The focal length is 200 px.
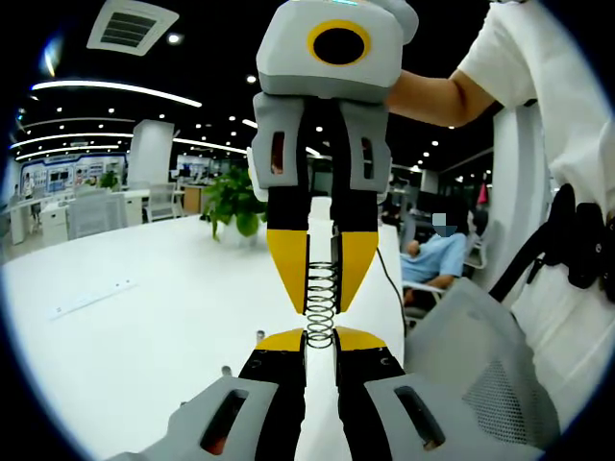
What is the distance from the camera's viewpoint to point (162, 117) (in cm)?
358.9

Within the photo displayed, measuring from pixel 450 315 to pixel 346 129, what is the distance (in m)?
0.32

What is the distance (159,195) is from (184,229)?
7.189 feet

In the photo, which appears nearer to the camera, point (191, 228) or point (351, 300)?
point (351, 300)

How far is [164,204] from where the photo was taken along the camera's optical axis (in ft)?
7.71

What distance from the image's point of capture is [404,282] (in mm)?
974

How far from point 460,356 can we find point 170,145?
625.7cm

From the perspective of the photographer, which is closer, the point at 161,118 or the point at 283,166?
the point at 283,166

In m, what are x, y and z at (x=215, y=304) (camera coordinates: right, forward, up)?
(-0.206, 0.369, -0.146)

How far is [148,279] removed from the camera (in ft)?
1.25

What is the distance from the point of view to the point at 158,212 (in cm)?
225.0

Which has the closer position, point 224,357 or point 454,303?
point 224,357

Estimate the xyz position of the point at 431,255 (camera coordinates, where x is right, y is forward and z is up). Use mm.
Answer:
(674, 1035, -123)

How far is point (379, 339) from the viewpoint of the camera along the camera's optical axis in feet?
0.28

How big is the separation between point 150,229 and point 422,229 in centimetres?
289.2

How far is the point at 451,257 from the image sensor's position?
93.2 centimetres

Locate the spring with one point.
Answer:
(319,289)

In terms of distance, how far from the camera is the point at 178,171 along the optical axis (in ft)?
15.53
